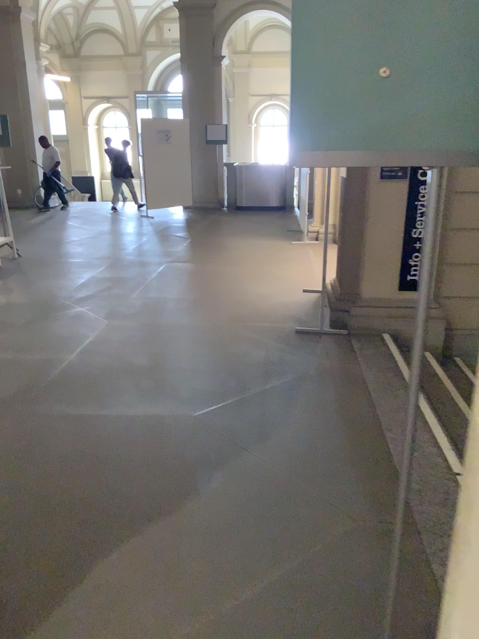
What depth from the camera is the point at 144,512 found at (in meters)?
2.21

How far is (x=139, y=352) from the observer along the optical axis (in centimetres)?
389

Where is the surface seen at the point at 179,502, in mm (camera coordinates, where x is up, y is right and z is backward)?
(-788, -261, -2275)

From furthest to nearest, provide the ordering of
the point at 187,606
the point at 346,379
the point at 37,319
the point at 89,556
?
the point at 37,319
the point at 346,379
the point at 89,556
the point at 187,606

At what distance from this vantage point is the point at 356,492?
7.61 ft

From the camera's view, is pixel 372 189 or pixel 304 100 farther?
pixel 372 189

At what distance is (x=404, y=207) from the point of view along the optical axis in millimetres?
3953

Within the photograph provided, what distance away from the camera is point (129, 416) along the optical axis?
117 inches

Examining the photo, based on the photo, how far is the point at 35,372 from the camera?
11.8ft

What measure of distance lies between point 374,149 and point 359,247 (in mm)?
3421

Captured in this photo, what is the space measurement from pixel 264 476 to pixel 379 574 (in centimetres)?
70

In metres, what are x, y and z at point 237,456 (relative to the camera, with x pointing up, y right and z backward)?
(-0.68, -0.02, -2.60)

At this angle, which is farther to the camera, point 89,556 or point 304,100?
point 89,556

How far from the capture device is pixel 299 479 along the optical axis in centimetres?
242

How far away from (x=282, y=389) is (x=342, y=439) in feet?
2.12

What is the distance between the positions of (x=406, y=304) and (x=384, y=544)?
8.17 ft

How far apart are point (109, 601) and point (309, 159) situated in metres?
1.62

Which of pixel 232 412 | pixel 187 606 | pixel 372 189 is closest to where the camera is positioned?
pixel 187 606

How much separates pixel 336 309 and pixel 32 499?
2799 mm

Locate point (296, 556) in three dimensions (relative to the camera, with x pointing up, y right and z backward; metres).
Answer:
(-0.88, 0.21, -1.96)

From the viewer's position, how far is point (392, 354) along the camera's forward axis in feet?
12.4

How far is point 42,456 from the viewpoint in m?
2.60

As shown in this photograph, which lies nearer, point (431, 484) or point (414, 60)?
point (414, 60)
